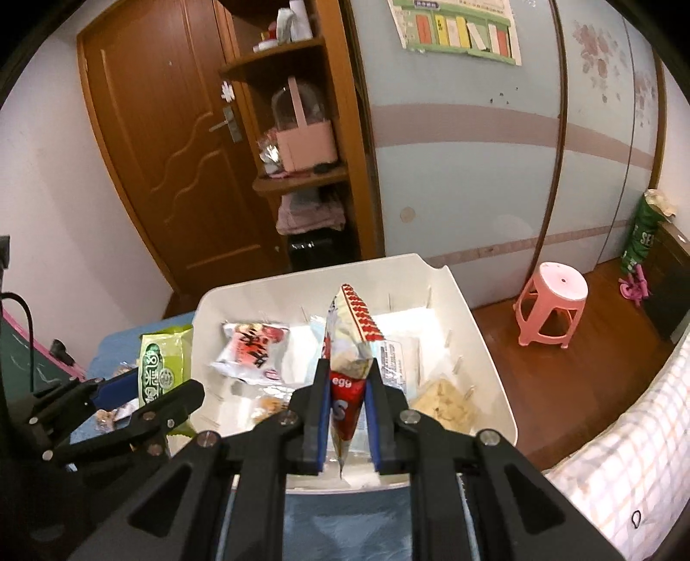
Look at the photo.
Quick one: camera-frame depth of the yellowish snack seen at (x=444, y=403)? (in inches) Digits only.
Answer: 8.7
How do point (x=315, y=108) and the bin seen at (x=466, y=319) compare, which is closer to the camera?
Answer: bin seen at (x=466, y=319)
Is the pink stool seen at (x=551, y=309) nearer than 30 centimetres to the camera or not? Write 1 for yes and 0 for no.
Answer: 0
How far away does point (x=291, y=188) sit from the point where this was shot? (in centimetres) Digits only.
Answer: 71.3
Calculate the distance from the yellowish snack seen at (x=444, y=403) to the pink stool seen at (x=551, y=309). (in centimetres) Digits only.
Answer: 92.4
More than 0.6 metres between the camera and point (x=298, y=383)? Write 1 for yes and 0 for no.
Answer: 0
